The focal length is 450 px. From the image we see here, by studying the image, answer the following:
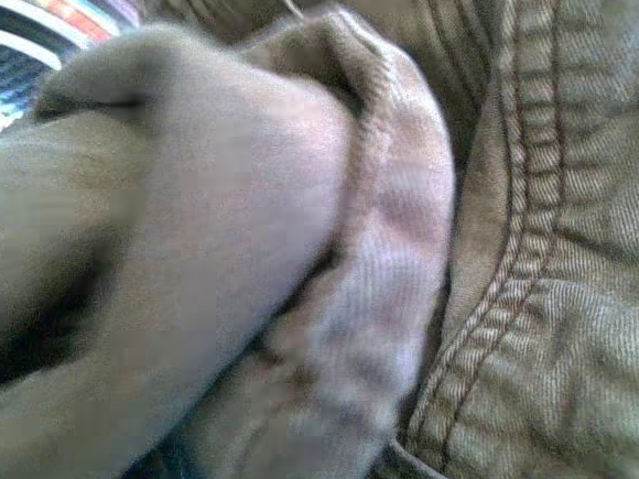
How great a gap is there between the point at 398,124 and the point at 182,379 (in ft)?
0.157

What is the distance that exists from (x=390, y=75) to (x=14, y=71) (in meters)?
0.540

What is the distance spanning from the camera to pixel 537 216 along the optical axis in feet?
0.266

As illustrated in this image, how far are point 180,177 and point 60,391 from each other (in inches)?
1.31

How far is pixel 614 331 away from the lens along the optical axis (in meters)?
0.063

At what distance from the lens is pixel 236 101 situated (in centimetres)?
6.4

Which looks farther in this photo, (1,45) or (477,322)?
(1,45)

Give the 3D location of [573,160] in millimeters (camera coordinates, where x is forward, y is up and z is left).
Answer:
(78, 14, -45)

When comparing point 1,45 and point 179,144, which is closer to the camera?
point 179,144

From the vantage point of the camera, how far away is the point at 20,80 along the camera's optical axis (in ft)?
1.540

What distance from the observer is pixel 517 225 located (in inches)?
3.25

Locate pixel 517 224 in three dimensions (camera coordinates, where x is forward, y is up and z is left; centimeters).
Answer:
(8.3, 0.3, -3.7)

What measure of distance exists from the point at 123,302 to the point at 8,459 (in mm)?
23

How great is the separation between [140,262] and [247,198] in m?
0.018

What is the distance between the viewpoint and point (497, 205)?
8.7 centimetres

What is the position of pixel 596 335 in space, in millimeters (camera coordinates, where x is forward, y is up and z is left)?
(68, -15, -43)

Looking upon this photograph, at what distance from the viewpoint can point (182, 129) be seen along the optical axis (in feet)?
0.212

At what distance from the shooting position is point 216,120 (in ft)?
0.211

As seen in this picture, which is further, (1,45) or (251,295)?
(1,45)

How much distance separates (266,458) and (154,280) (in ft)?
0.101

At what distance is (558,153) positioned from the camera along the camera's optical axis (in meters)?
0.078
